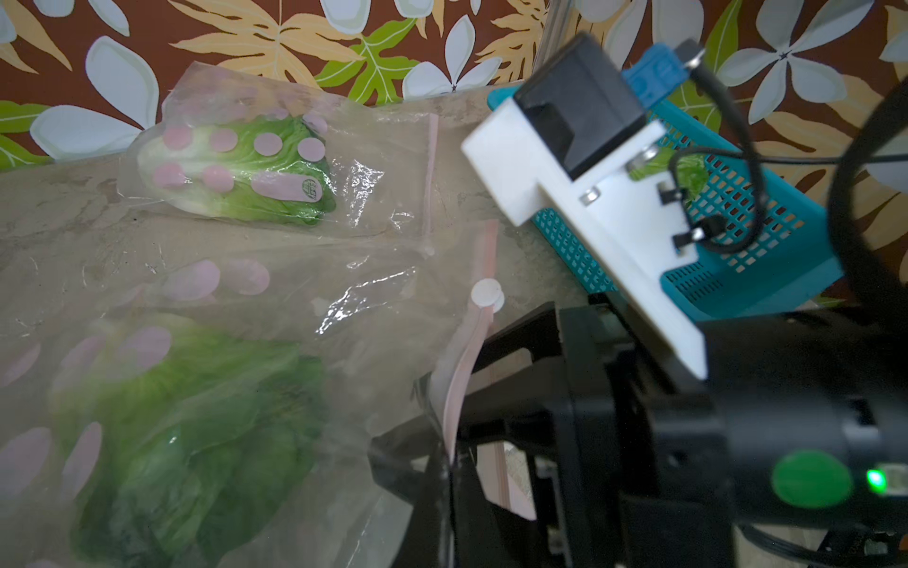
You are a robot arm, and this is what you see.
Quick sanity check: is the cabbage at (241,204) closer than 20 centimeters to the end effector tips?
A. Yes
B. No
B.
